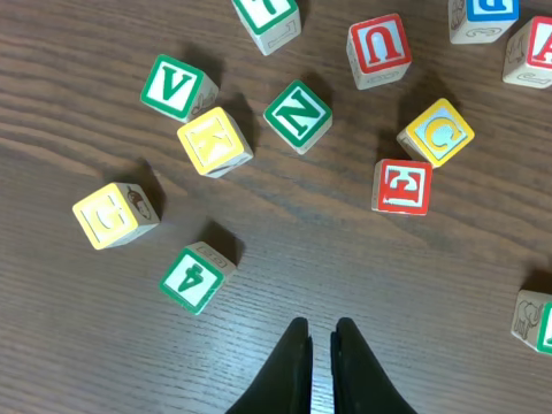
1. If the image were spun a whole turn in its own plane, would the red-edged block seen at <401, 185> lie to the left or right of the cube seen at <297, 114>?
right
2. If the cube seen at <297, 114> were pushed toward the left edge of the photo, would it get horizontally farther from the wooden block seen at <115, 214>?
no
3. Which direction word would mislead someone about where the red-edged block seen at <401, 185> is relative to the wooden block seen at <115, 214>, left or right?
left
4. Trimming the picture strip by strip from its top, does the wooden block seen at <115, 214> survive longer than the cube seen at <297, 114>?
yes
